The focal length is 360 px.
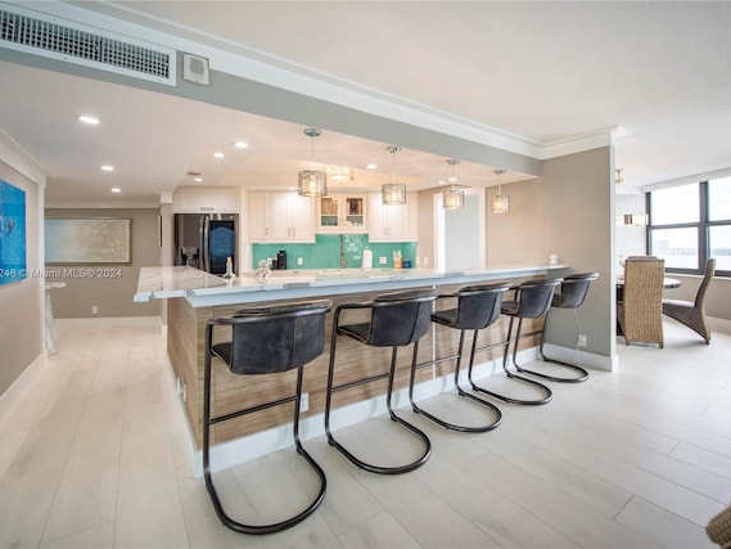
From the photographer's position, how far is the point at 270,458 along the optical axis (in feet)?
6.86

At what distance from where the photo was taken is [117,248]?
5.91m

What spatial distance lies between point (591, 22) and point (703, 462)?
245 cm

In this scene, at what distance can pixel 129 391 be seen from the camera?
3.12 m

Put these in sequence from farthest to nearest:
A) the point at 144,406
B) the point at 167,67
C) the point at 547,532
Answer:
the point at 144,406 → the point at 167,67 → the point at 547,532

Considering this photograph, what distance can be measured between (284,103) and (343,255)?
12.1ft

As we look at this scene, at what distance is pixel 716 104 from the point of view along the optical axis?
2894 millimetres

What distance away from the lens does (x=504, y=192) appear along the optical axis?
4.39 metres

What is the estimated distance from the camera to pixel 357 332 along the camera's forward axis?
212 cm

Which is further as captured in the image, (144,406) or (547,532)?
(144,406)

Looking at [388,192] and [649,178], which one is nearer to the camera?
[388,192]

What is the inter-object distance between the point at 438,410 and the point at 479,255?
8.66 ft

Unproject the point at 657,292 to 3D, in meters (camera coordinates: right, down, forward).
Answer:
(3.45, 0.21, 4.25)

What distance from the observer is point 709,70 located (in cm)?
232

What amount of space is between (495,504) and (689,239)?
259 inches

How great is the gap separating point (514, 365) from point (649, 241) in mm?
5057

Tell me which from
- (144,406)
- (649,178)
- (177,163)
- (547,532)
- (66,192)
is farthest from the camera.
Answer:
(649,178)

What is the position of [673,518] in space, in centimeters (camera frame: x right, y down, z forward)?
(136, 108, 158)

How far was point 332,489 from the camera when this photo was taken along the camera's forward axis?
181 centimetres

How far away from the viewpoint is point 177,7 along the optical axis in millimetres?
1718

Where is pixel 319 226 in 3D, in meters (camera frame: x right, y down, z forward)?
(-0.70, -0.72, 5.51)

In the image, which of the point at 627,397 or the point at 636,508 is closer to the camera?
the point at 636,508

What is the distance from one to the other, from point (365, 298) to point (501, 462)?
1260 mm
